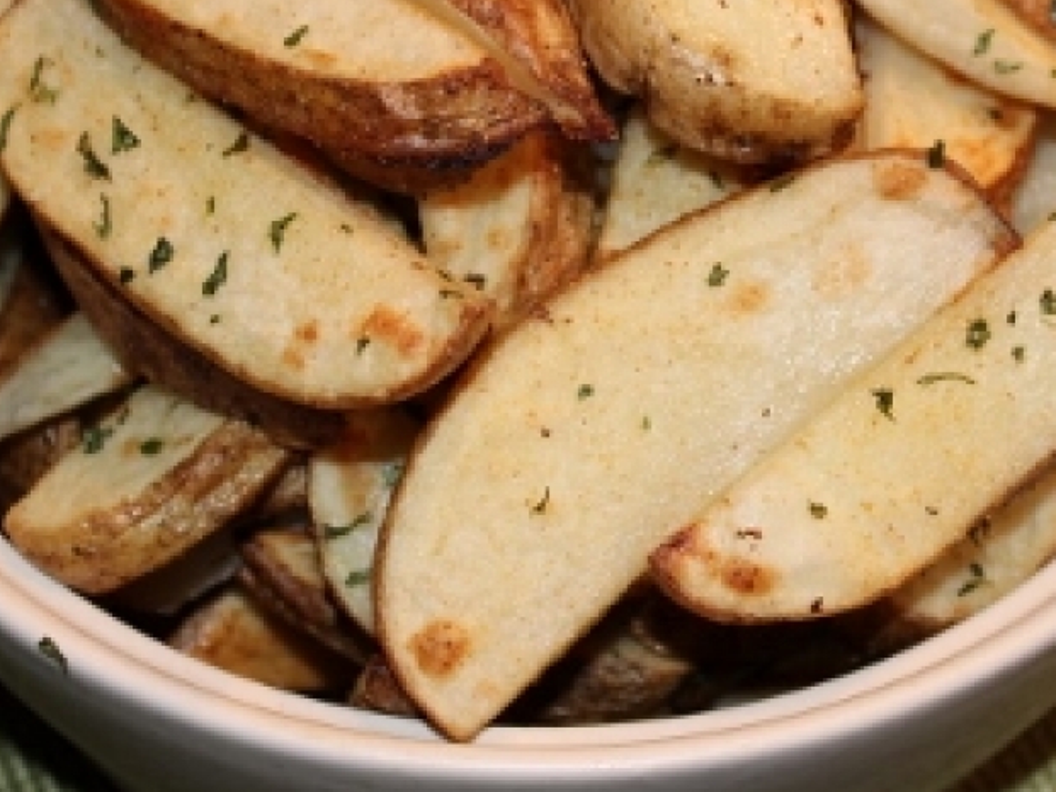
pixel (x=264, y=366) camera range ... 41 centimetres
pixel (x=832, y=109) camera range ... 41 centimetres
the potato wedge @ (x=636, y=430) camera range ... 40 centimetres
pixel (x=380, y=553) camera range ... 40 centimetres
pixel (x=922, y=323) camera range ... 41 centimetres
